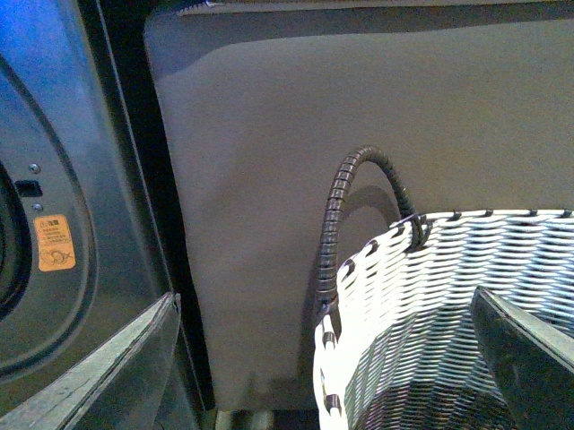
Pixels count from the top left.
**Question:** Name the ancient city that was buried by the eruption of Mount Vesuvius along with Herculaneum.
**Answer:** Pompeii was buried along with Herculaneum in AD 79.

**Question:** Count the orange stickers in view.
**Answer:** There is one orange sticker.

**Question:** What's the camera depth reading for the woven basket located at (430, 296)? Answer in cm.
**Answer:** 36.6 cm

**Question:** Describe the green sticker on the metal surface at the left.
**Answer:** The sticker is orange, not green.

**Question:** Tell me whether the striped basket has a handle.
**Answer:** Yes, it has a dark, curved handle.

**Question:** is the camera less than 70 cm away from the point at (221, 169)
**Answer:** yes

**Question:** depth from camera for the point at (154, 353)
Answer in cm.
**Answer:** 8.3 cm

